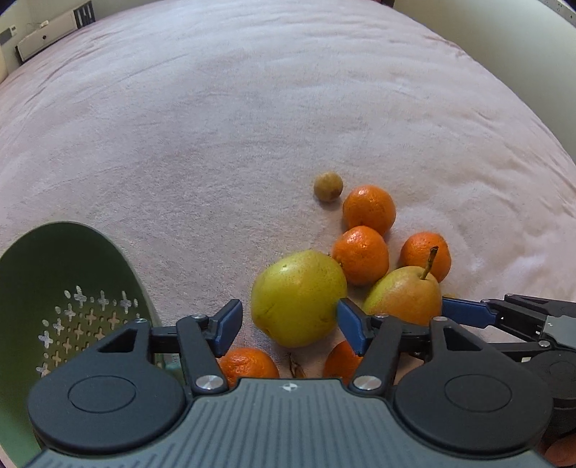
the green pear at column 297, row 293 width across - 6.5 cm
the green pear at column 297, row 293 observed depth - 15.6 cm
